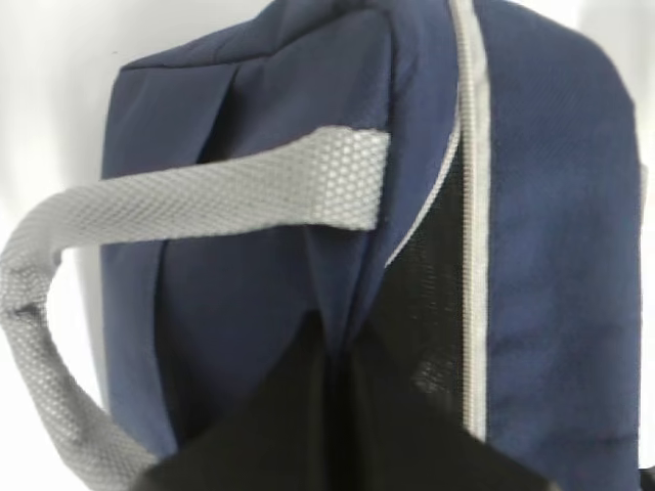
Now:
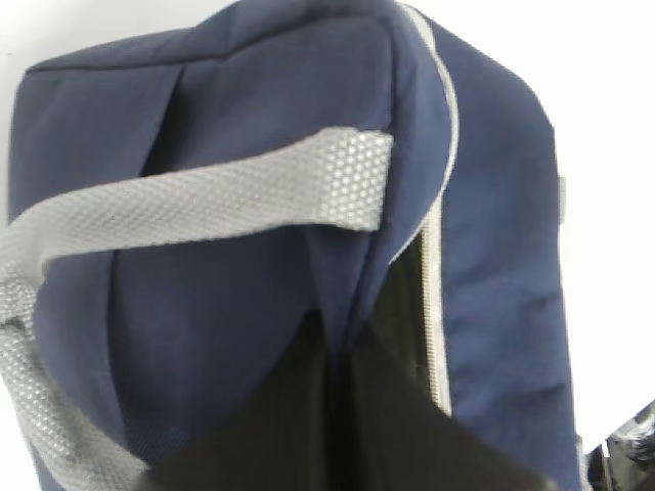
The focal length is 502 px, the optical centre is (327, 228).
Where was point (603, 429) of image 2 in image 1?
out of view
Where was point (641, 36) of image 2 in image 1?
out of view
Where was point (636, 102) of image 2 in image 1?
out of view
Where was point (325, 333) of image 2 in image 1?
on the gripper
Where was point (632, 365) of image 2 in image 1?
out of view
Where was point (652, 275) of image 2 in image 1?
out of view
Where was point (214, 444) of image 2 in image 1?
on the gripper
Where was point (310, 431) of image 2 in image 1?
on the gripper
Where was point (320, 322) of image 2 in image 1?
on the gripper
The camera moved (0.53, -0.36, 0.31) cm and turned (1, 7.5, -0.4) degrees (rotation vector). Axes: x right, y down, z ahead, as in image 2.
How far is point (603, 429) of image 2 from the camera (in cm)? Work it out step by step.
Same point in image 1: out of view, so can't triangulate
Depth by eye ≈ 55.8 cm
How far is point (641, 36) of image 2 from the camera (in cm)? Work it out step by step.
Same point in image 1: out of view, so can't triangulate
Depth by eye ≈ 56.8 cm
